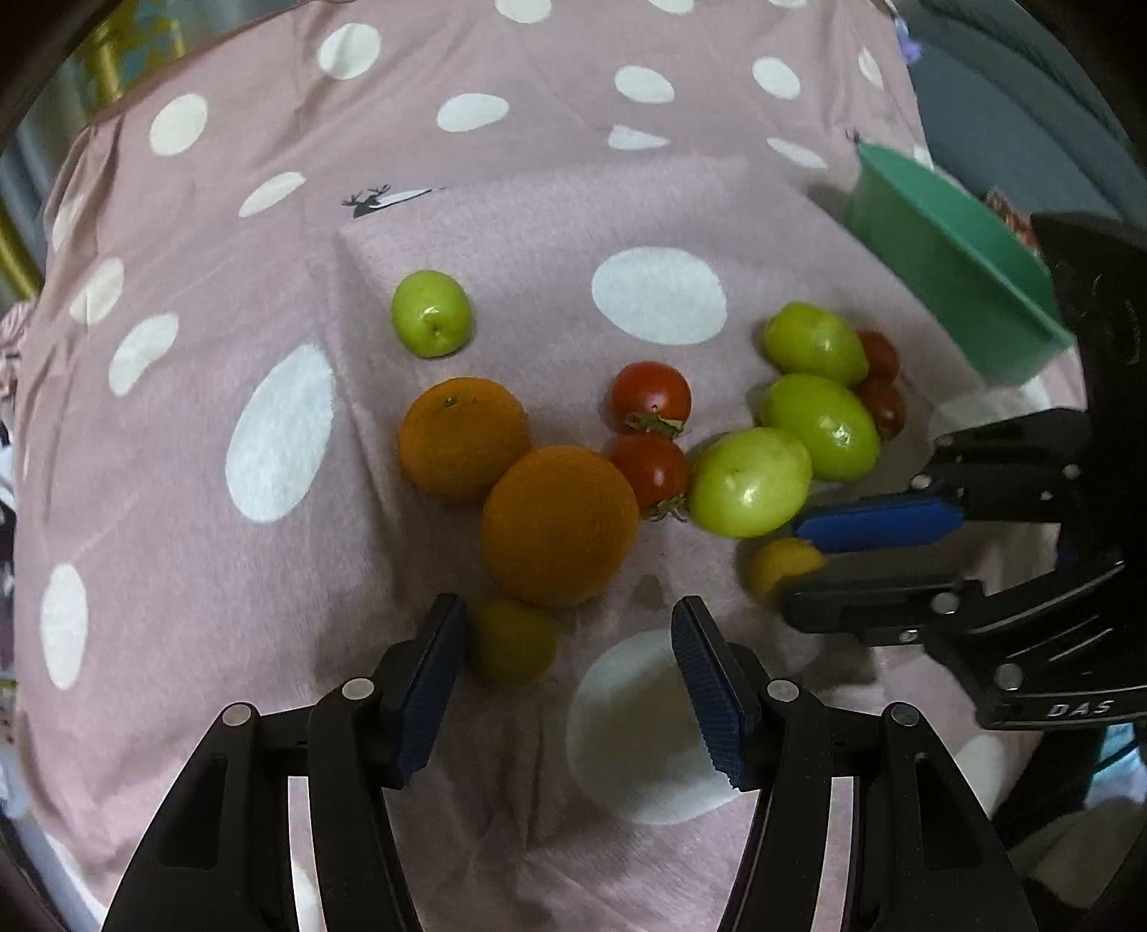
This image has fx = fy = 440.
### How should the spotted pink cloth near (619,176) be displaced, using the camera's left/right, up/down and forward/back directions, so that it sits where the yellow-brown round fruit near (559,519) is? (in inches) Roughly is fine.
1 inch left, 8 inches down, 4 inches back.

### Which way does the spotted pink cloth near (619,176) have to go in the picture to reach the red tomato near (651,399)? Up or down?
Down.

### The yellow-brown round fruit near (559,519) wider than 3 inches?
No.

